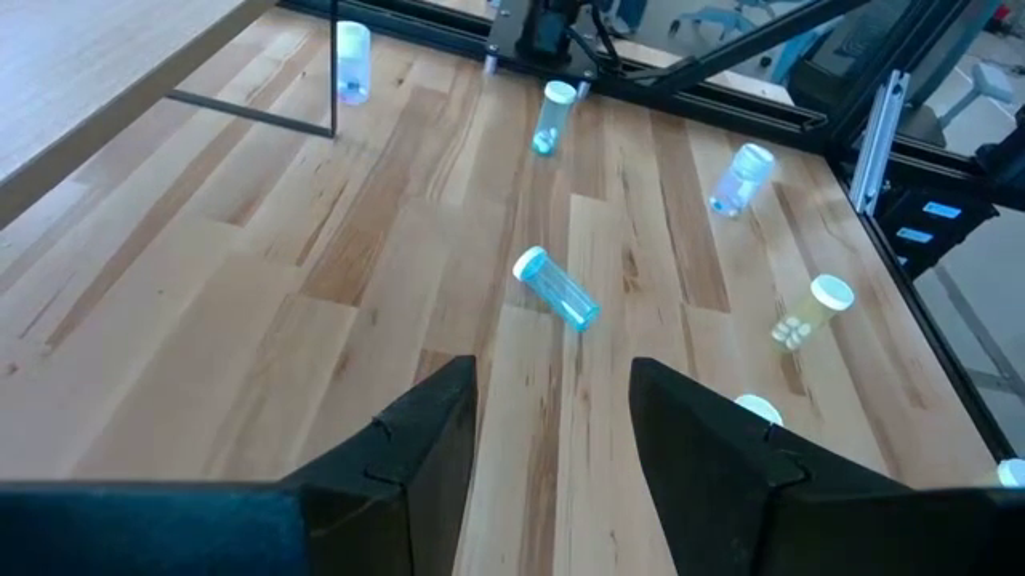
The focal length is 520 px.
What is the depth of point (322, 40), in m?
0.534
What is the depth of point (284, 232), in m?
0.350
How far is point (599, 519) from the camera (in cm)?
27.1
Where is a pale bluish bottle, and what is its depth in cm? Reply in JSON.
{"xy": [538, 272], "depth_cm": 35.9}
